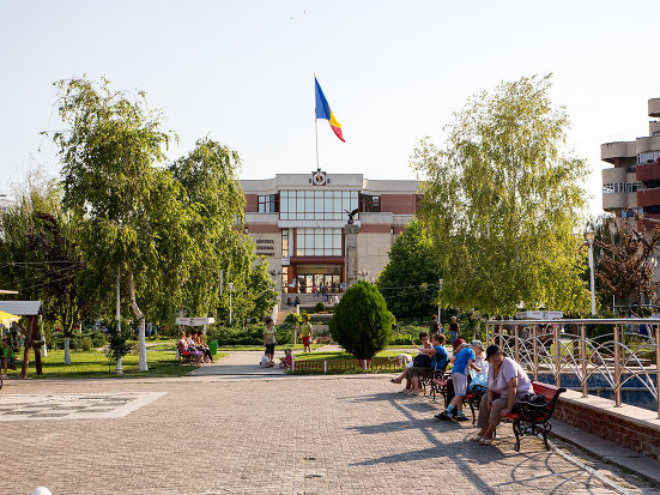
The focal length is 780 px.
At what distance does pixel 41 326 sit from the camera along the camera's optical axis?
35272mm

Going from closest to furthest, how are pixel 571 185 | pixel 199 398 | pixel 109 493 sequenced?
pixel 109 493 → pixel 199 398 → pixel 571 185

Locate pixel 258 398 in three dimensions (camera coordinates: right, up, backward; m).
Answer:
(-1.66, -3.49, -18.05)

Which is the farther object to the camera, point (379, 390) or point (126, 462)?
point (379, 390)

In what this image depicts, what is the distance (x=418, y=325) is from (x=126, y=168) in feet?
116

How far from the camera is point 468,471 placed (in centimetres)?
920

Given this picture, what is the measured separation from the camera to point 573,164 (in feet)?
111

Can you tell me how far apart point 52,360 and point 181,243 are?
41.8 ft

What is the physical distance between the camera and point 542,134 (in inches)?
1336

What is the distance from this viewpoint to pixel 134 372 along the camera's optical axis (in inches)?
1080

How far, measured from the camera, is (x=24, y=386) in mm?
22678

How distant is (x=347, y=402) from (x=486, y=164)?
64.1 ft

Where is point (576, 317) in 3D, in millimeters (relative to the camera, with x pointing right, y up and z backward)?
(11898, -3351, -37906)

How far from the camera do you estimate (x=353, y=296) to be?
2583cm

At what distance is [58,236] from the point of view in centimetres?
3218

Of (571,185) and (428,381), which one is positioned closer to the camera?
(428,381)

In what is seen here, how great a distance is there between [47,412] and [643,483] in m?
11.6

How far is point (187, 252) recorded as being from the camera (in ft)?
88.2

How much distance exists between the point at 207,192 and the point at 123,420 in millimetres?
21472

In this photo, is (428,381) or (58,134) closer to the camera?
(428,381)

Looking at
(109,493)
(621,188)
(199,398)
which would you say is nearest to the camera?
(109,493)

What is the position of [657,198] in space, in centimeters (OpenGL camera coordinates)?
(2725, 409, -6561)

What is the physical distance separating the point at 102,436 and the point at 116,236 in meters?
14.1
